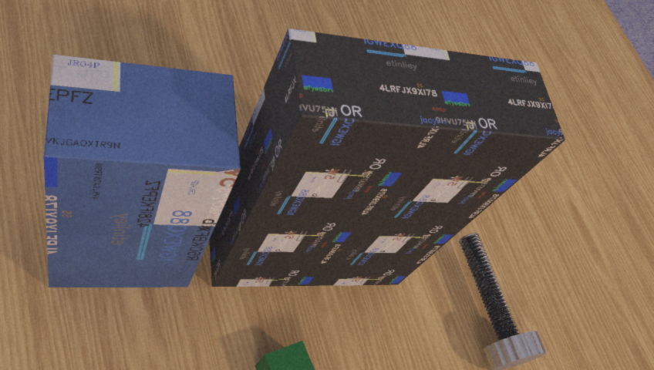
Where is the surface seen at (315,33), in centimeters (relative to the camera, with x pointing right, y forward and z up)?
(-0.6, 35.0, 8.2)

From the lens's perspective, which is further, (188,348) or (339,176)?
(188,348)

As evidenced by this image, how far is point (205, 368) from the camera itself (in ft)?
1.559

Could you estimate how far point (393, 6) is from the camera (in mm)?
751

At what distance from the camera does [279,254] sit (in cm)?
46.9

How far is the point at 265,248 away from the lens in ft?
1.495

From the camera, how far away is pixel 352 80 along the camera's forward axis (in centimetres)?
34.3

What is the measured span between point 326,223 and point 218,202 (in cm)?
8.2

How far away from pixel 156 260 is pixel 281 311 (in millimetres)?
118

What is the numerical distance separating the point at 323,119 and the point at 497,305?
30.6 centimetres

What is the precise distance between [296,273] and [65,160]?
225mm

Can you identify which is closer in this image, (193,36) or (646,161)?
(193,36)

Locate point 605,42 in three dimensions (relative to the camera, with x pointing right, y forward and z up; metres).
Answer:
(0.370, 0.861, 0.189)

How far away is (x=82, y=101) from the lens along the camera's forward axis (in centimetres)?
34.2

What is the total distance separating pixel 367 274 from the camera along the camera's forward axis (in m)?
0.530

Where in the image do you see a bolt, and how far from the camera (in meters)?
(497, 310), 0.551 meters

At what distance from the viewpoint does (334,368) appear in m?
0.509
